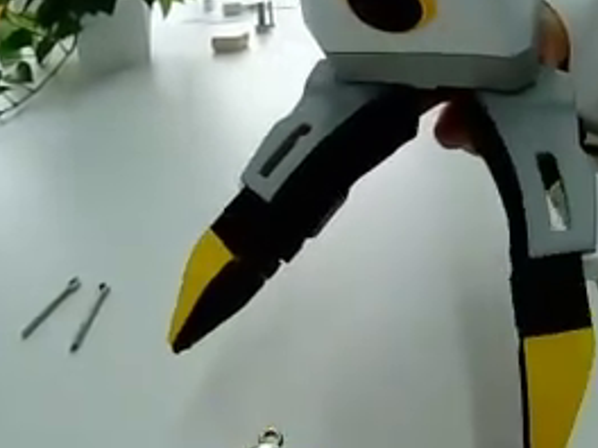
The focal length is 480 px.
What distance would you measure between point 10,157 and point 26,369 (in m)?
0.336

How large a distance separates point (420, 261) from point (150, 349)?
164 millimetres

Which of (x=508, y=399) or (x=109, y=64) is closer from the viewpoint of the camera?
(x=508, y=399)

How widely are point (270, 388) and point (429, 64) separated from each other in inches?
5.91

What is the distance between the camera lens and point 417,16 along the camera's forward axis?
129 mm

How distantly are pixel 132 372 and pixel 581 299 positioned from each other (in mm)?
194

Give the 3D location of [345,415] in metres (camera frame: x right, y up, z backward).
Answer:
(0.021, -0.082, -0.194)

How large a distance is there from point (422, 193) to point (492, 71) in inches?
8.72

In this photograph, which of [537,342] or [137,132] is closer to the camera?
[537,342]

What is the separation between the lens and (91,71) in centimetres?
74.3

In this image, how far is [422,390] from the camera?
0.669 feet

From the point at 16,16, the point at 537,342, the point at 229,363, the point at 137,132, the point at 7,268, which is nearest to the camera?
the point at 537,342

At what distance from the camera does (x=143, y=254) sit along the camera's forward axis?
0.296m

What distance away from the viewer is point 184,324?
0.181m

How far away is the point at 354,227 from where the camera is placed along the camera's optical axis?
31.7 centimetres

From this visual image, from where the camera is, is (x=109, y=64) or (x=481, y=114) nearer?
(x=481, y=114)

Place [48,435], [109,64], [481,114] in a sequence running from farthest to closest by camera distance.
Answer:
[109,64]
[48,435]
[481,114]

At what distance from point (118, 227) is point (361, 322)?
7.31 inches

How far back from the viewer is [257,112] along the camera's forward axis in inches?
20.34

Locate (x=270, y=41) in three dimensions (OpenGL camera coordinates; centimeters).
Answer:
(-4.8, 34.7, -86.3)

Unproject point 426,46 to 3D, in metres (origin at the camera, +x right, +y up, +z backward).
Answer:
(0.040, 0.055, -0.138)

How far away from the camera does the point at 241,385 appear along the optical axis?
0.685ft

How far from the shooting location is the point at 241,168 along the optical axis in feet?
1.295
